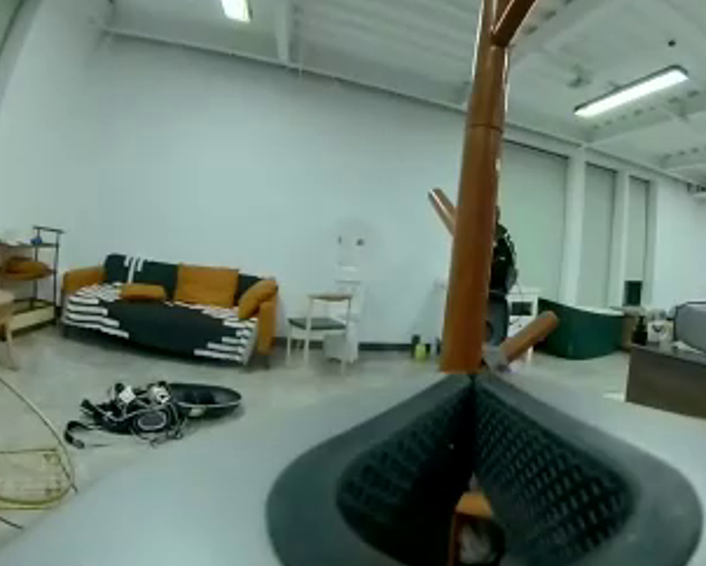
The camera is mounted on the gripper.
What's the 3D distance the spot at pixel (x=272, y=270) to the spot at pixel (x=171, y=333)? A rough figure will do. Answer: 4 feet
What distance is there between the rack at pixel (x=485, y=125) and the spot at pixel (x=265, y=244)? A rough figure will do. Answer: 13 feet
